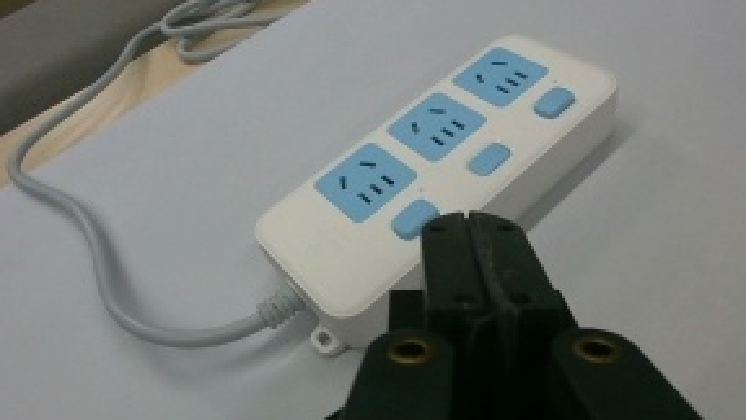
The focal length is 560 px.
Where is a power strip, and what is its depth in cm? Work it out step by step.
Position in the image: (444, 177)
Edge pixels: (261, 317), (599, 68)
Apparent size = √((599 − 261)² + (317 − 68)²) = 420 px
True size ≈ 18.7 cm
Depth = focal length × true size / apparent size = 560 × 18.7 / 420 = 24.9 cm
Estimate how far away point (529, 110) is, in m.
0.253
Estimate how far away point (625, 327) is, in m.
0.212
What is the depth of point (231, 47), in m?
0.418
